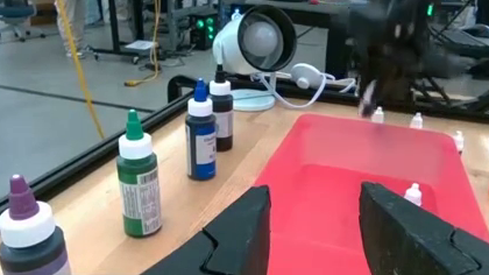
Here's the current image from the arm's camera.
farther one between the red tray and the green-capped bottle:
the red tray
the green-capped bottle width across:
3 cm
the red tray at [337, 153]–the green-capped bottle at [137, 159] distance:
25 cm
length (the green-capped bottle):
12 cm
